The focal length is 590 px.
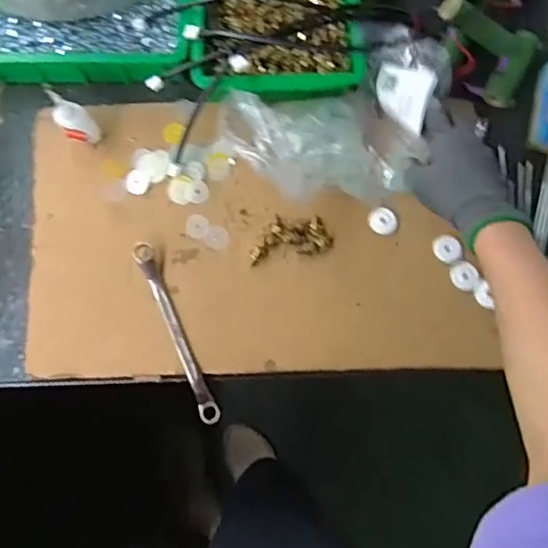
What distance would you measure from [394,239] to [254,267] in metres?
0.150

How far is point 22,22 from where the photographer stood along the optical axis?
617mm

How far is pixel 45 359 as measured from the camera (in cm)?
60.6

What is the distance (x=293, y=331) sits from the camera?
0.623m

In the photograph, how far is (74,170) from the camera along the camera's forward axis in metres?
0.626

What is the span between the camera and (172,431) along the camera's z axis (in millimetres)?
1200

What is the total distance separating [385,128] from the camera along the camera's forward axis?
25.19 inches

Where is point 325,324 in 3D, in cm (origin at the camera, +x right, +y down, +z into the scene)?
(5.1, 4.7, 62.7)

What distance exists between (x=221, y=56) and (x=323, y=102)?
12.1cm

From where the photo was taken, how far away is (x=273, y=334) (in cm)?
61.9

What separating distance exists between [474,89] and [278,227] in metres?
0.276

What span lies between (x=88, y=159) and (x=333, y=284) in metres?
0.296

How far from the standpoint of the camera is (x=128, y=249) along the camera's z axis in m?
0.623

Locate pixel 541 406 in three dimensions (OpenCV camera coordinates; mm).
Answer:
(170, 81, 407)

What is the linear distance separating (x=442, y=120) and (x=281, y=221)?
0.190 m

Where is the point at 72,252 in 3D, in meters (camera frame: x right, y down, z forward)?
(-0.211, -0.025, 0.621)

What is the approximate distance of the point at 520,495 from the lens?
0.332 metres

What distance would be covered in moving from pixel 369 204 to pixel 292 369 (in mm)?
186
